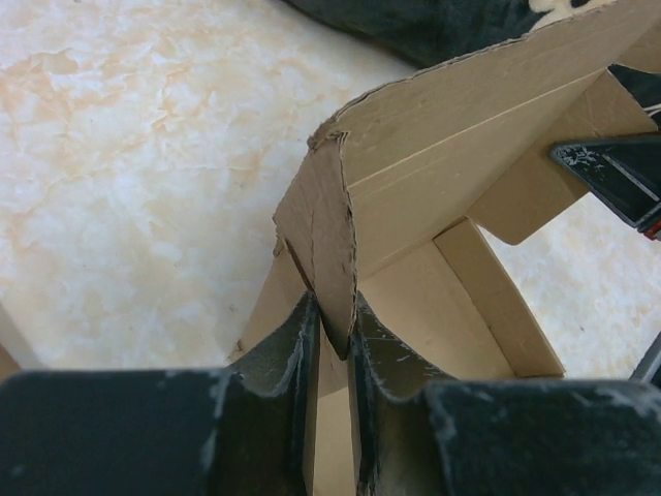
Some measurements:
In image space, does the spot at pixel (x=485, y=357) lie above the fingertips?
No.
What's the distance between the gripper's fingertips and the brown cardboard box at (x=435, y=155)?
Close to 3.8 inches.
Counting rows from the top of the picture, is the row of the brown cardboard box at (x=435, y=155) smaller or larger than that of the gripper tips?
The row number is smaller for the brown cardboard box at (x=435, y=155).
